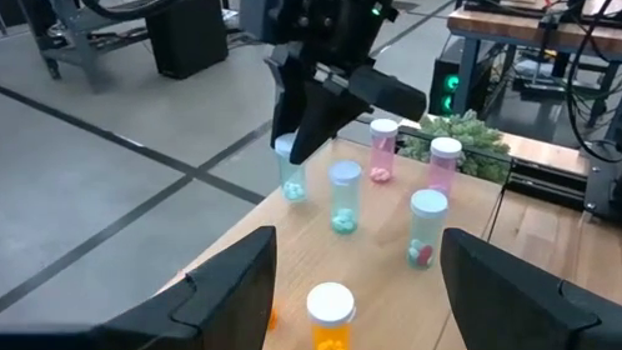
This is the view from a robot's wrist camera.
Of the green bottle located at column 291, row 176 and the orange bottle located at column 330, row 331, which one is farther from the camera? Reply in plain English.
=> The green bottle, I'd say.
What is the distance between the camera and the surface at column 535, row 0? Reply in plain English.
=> I'd say 1.54 m.
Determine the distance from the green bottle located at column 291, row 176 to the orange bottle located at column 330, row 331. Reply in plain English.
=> Straight line: 0.17 m.
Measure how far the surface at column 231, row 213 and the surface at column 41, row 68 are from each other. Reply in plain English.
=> ~2.69 m
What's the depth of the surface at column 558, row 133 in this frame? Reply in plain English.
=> About 2.12 m.
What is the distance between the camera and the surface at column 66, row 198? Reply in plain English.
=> Maybe 2.04 m.
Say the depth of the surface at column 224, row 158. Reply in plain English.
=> That's 2.29 m.
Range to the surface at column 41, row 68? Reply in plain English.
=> Roughly 3.48 m.
